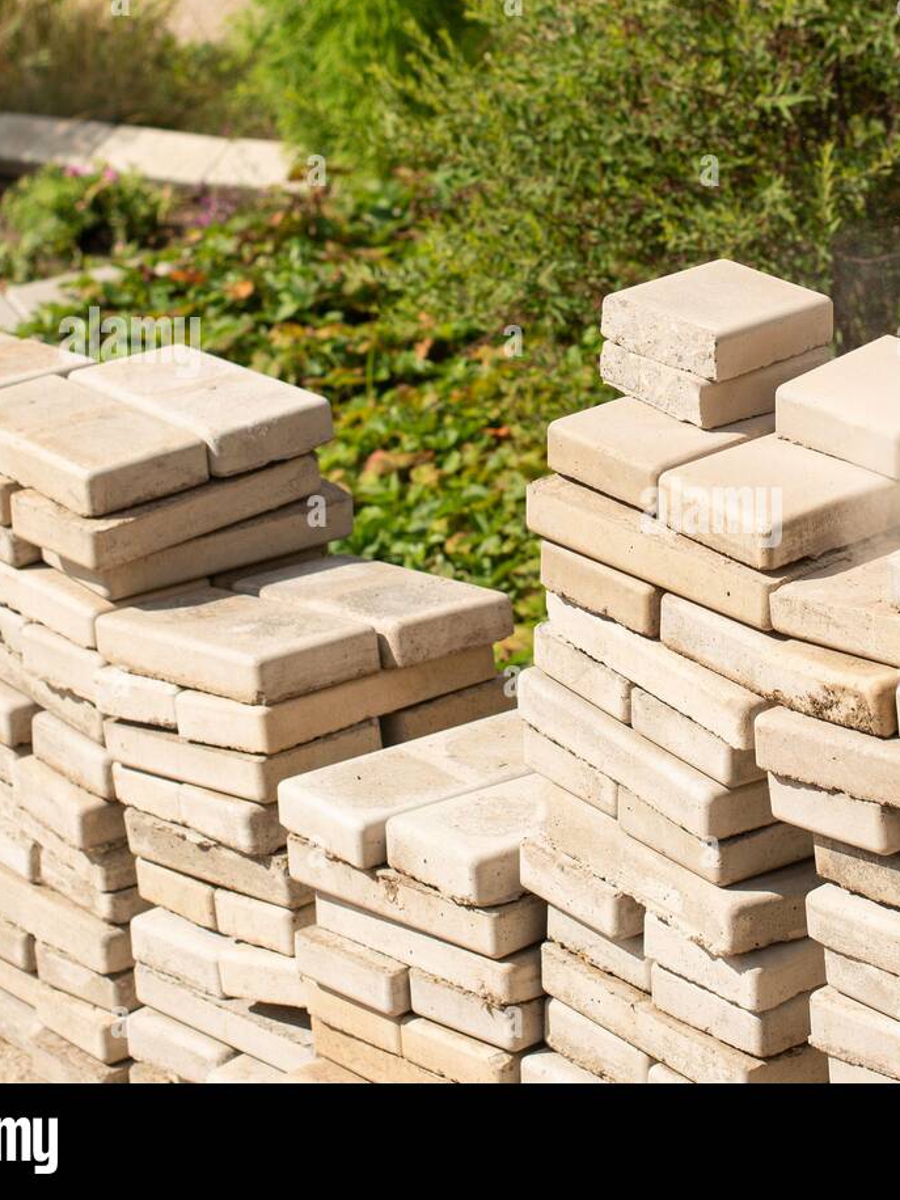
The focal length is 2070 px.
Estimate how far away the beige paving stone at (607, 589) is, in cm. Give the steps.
Opposite edges: (540, 564), (660, 616)
True size: about 24.6 cm
Apparent size = sqrt((660 - 540)^2 + (616 - 564)^2) = 131 px
Distance from the camera = focal length * true size / apparent size = 2070 * 24.6 / 131 = 388.7 cm
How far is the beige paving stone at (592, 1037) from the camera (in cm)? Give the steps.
Opposite edges: (544, 1016), (648, 1079)
True size: about 24.3 cm
Apparent size = sqrt((648 - 544)^2 + (1079 - 1016)^2) = 122 px
Distance from the camera = focal length * true size / apparent size = 2070 * 24.3 / 122 = 412.3 cm
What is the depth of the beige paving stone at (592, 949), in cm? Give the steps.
Opposite edges: (546, 918), (650, 971)
True size: about 23.0 cm
Apparent size = sqrt((650 - 546)^2 + (971 - 918)^2) = 117 px
Distance from the camera = focal length * true size / apparent size = 2070 * 23.0 / 117 = 406.9 cm
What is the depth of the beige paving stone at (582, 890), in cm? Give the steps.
Opposite edges: (519, 859), (643, 930)
True size: about 27.8 cm
Apparent size = sqrt((643 - 519)^2 + (930 - 859)^2) = 143 px
Distance from the camera = focal length * true size / apparent size = 2070 * 27.8 / 143 = 402.4 cm
